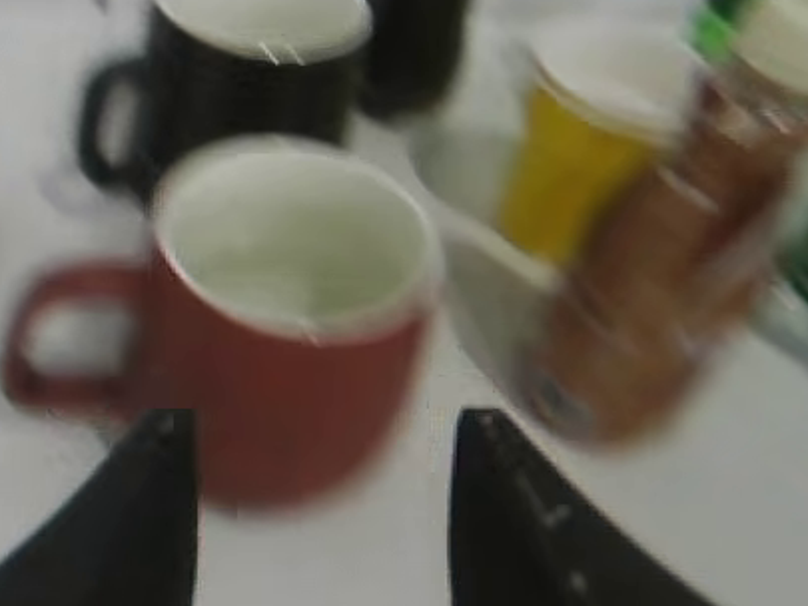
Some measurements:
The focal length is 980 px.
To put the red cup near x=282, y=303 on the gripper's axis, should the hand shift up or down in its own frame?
Down.
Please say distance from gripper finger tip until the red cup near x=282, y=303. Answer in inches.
About 6.6 inches.
